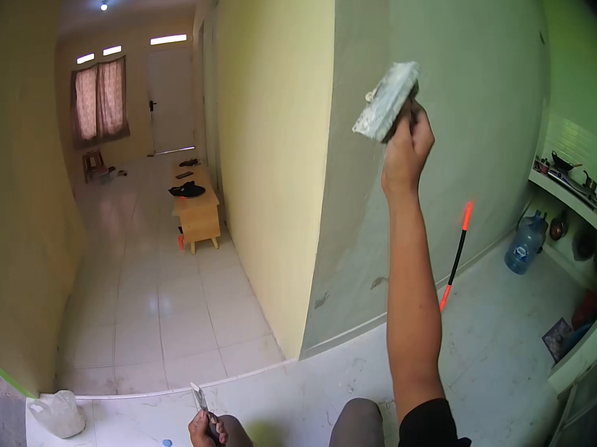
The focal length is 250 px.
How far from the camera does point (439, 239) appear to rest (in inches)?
36.22

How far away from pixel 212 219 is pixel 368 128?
1420mm

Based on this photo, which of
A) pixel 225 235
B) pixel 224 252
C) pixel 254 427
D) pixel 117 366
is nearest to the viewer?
pixel 254 427

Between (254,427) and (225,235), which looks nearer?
(254,427)

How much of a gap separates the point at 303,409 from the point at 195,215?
4.283 feet

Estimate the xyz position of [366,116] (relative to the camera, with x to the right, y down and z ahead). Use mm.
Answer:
(97, -150, 313)

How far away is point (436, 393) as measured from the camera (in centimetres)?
23.2

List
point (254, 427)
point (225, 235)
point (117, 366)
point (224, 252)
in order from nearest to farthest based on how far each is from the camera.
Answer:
point (254, 427) → point (117, 366) → point (224, 252) → point (225, 235)

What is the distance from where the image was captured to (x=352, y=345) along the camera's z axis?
98.3cm

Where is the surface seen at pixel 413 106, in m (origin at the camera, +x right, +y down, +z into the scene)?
(0.171, -0.170, 0.300)

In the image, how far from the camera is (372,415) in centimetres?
48.0

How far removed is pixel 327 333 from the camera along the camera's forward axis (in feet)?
2.879

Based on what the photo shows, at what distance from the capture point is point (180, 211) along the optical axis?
4.974 ft

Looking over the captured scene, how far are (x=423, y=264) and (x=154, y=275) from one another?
165.1 centimetres

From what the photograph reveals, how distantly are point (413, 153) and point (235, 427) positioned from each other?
0.753 m

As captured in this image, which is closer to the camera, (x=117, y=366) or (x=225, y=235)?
(x=117, y=366)

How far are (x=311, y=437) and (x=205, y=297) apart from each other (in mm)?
1007

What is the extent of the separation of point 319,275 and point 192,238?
4.114 feet

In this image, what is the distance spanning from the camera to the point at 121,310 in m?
1.125

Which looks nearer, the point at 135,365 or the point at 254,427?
the point at 254,427

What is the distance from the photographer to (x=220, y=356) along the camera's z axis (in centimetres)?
102.5

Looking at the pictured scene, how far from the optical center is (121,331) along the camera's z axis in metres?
1.009

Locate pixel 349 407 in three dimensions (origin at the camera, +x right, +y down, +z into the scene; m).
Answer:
(0.150, 0.496, 0.517)
